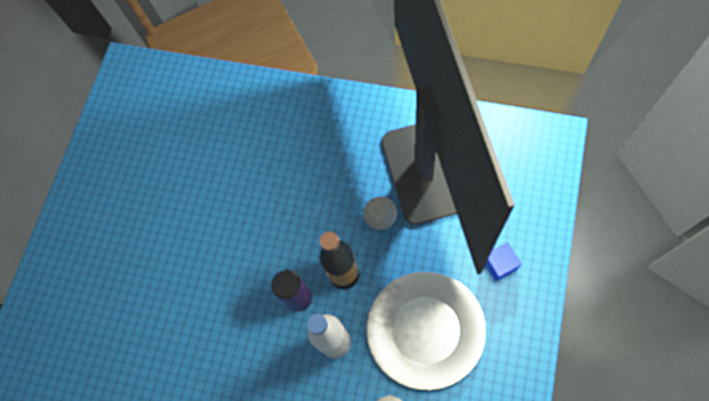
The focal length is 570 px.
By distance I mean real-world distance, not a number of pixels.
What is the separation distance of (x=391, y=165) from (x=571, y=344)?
3.508 feet

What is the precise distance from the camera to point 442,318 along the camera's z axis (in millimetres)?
1080

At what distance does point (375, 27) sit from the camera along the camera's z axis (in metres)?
2.38

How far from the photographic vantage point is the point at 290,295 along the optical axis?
99.2cm

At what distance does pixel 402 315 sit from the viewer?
1.09m

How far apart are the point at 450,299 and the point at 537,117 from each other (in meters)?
0.44

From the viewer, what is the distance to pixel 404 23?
105.7 centimetres

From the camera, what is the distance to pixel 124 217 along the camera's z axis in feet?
4.02

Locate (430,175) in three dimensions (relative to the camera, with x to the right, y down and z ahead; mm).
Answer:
(155, -49, 1156)

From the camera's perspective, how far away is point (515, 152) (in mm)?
1197

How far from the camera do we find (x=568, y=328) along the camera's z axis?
186.8 centimetres

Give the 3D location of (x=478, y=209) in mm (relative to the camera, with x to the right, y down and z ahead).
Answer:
(182, 13, 829)

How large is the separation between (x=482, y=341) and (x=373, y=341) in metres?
0.20

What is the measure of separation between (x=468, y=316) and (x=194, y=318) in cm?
53.7

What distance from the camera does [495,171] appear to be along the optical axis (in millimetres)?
684

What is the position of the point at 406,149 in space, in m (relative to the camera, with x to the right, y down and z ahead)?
(0.111, -0.107, 1.211)

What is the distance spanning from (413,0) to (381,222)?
1.333 feet
